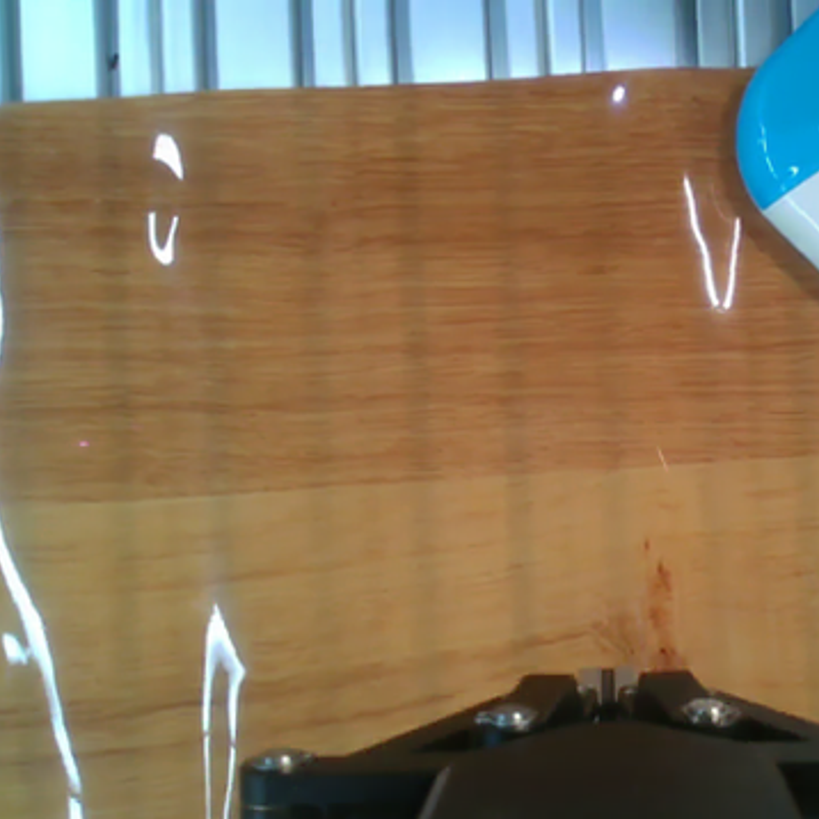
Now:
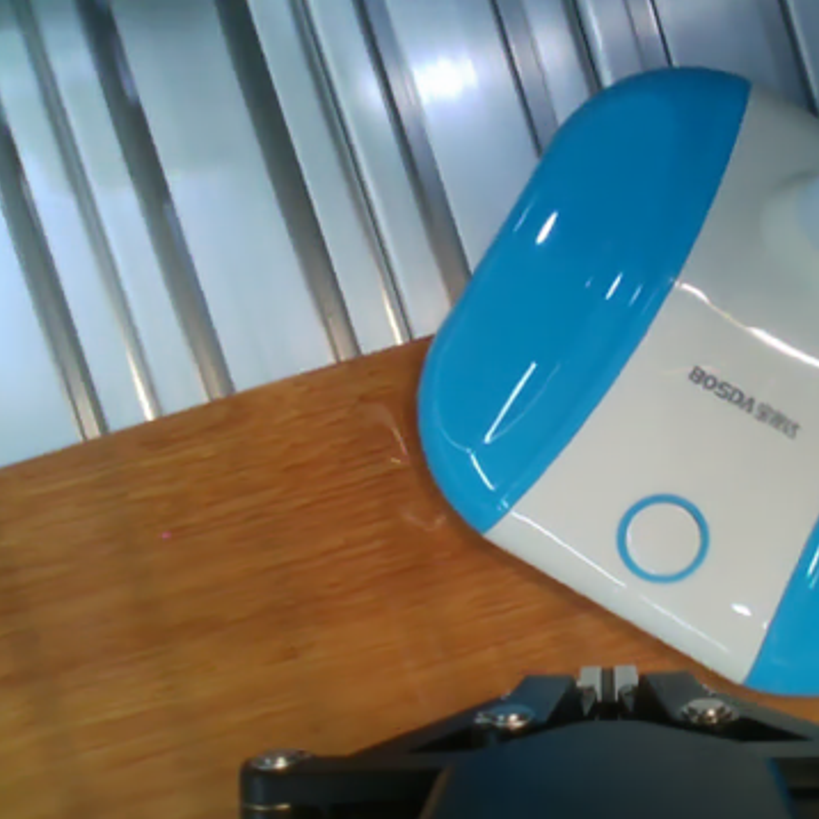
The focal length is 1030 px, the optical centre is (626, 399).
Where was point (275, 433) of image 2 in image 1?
[628, 108]
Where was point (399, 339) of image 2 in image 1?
[728, 66]
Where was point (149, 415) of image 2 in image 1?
[543, 72]
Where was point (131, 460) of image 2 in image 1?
[521, 102]
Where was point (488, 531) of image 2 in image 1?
[766, 209]
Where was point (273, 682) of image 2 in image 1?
[580, 287]
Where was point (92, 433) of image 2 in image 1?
[496, 77]
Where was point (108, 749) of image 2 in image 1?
[450, 304]
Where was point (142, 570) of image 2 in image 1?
[508, 182]
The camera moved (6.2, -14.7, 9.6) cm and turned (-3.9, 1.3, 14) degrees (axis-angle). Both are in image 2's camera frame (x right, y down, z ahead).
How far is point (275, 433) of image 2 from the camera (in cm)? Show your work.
Same point in image 1: (628, 108)
Lens distortion: small
Without the rotation = (628, 108) rotated by (3.9, -1.3, -14) degrees = (524, 42)
Shift in y = 42 − 433 = -391 px
Pixels from centre = 42 − 399 = -357 px
Depth = (focal length × move down − pixels from centre × move ahead) / shift = (1030 × (-14.7) − (-357) × 9.6) / (-391) = (-15141 − (-3427.2)) / (-391) = -11713.8 / (-391) = 30.0 cm
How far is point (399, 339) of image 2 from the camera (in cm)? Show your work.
Same point in image 1: (728, 66)
Lens distortion: small
Without the rotation = (728, 66) rotated by (3.9, -1.3, -14) degrees = (613, -25)
Shift in y = -25 − 339 = -364 px
Pixels from centre = -25 − 399 = -424 px
Depth = (focal length × move down − pixels from centre × move ahead) / shift = (1030 × (-14.7) − (-424) × 9.6) / (-364) = (-15141 − (-4070.4)) / (-364) = -11070.6 / (-364) = 30.4 cm
